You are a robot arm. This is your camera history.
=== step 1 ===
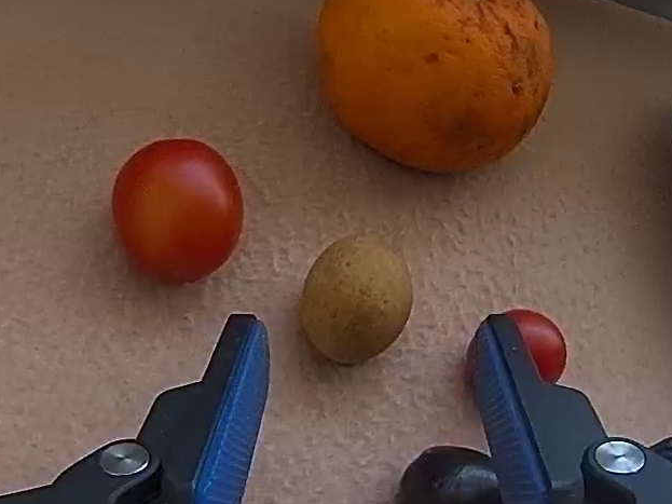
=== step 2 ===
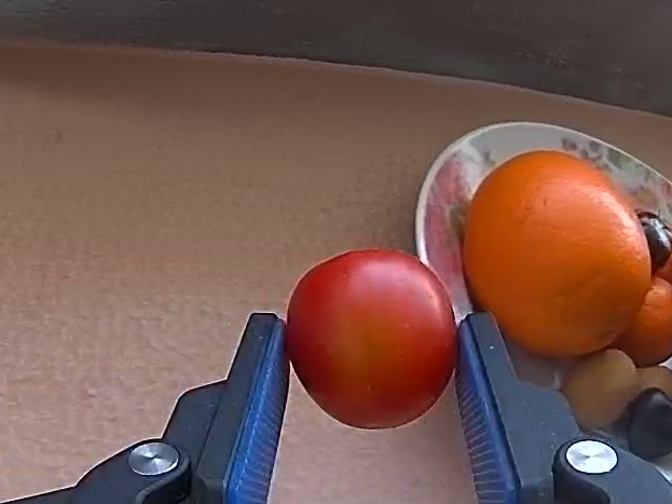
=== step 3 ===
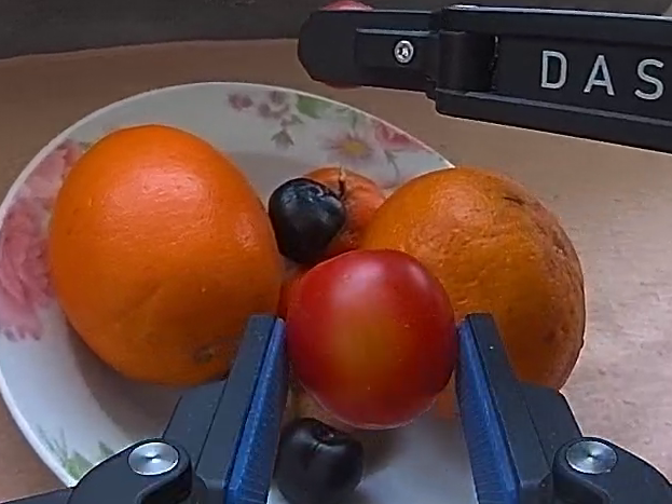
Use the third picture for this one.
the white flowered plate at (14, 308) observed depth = 16 cm.
